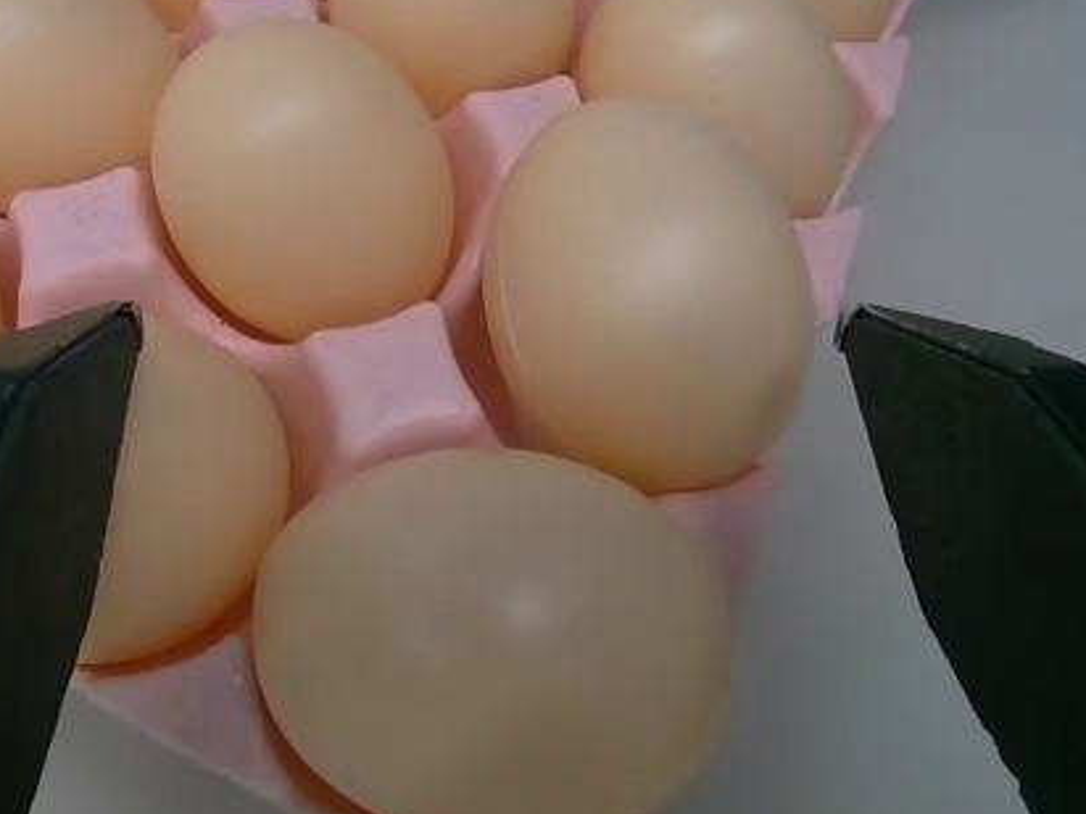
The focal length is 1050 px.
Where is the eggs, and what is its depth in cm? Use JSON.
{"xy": [299, 177], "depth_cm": 12.2}
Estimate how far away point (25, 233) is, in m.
0.13
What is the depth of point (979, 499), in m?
0.08
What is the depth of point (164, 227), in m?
0.13
